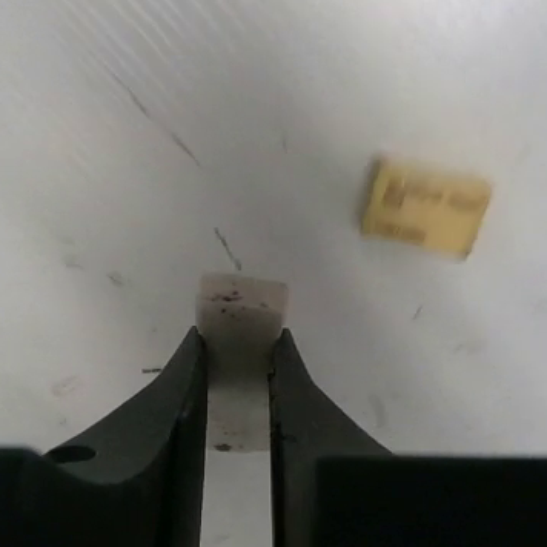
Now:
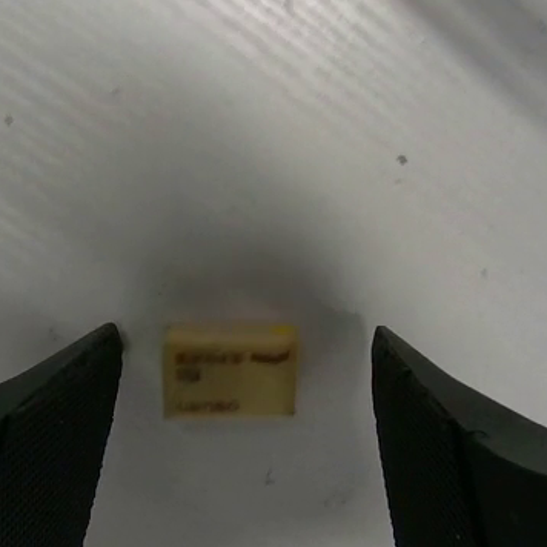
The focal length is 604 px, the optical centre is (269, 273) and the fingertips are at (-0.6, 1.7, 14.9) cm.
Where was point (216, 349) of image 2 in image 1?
[422, 185]
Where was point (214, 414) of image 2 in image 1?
[403, 239]
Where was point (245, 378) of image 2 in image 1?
[437, 216]
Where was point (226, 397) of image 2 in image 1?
[417, 227]
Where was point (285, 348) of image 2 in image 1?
[477, 200]
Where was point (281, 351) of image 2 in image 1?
[474, 201]
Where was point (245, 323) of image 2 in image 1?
[451, 171]
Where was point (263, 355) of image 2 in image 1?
[458, 202]
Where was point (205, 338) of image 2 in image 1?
[416, 175]
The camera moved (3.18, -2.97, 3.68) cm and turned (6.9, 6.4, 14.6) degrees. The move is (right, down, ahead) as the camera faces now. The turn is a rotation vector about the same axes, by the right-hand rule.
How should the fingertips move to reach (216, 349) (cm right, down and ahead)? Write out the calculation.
Same point in image 1: (422, 185)
Lens distortion: small
Corrected for the turn = (422, 185) rotated by (-6.9, -6.4, -14.6) degrees = (334, 233)
Shift in x = 334 − 216 = 118 px
Pixels from centre = 334 − 269 = 65 px
Depth = (focal length × move right − pixels from centre × move ahead) ÷ shift = (604 × 3.18 − 65 × 3.68) ÷ 118 = (1920.72 − 239.2) ÷ 118 = 1681.52 ÷ 118 = 14.3 cm
Right of the camera = (x − centre x) × depth ÷ focal length = (216 − 269) × 14.3 ÷ 604 = -1.3 cm
Down from the camera = (y − centre y) × depth ÷ focal length = (349 − 273) × 14.3 ÷ 604 = 1.8 cm
From the fingertips = (right, down, depth) − fingertips = (-1.3, 1.8, 14.3) − (-0.6, 1.7, 14.9) = (-0.7, 0.1, -0.6) cm
Is that point where the fingertips would close? yes
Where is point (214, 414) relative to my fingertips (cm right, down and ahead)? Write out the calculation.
Same point in image 1: (403, 239)
Lens distortion: small
Corrected for the turn = (403, 239) rotated by (-6.9, -6.4, -14.6) degrees = (331, 287)
Shift in y = 287 − 414 = -127 px
Pixels from centre = 287 − 273 = 14 px
Depth = (focal length × move down − pixels from centre × move ahead) ÷ shift = (604 × (-2.97) − 14 × 3.68) ÷ (-127) = (-1793.88 − 51.52) ÷ (-127) = -1845.4 ÷ (-127) = 14.5 cm
Right of the camera = (x − centre x) × depth ÷ focal length = (214 − 269) × 14.5 ÷ 604 = -1.3 cm
Down from the camera = (y − centre y) × depth ÷ focal length = (414 − 273) × 14.5 ÷ 604 = 3.4 cm
From the fingertips = (right, down, depth) − fingertips = (-1.3, 3.4, 14.5) − (-0.6, 1.7, 14.9) = (-0.7, 1.7, -0.4) cm
Is that point where the fingertips would close? yes
